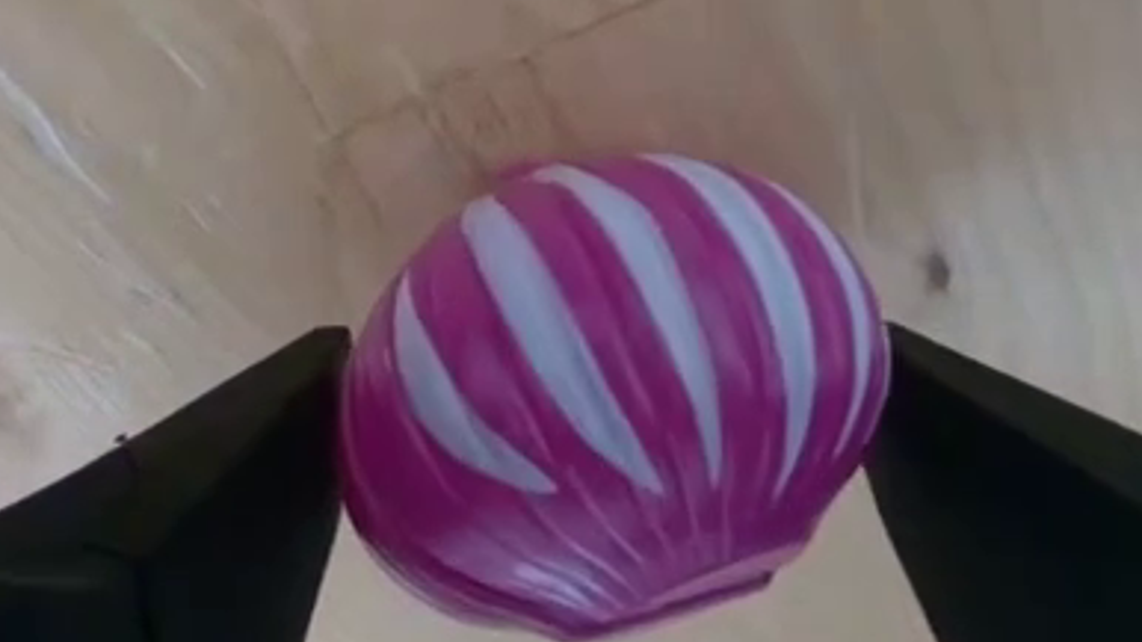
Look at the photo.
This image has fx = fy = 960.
Tell me the width of the striped magenta fruit in the real world. -> The striped magenta fruit: about 4.9 cm.
Compute the depth of the striped magenta fruit in camera coordinates. -> It's about 7.6 cm away.
